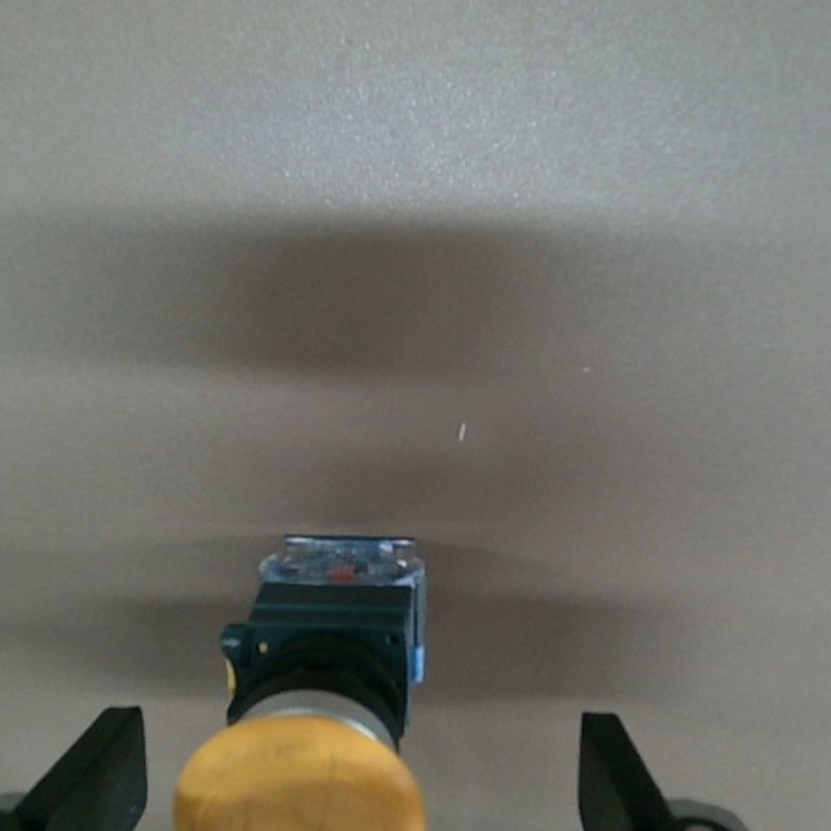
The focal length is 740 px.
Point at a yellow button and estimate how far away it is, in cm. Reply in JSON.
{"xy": [301, 814], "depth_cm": 11.0}
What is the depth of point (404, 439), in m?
0.17
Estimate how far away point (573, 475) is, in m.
0.17
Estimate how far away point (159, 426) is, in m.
0.17
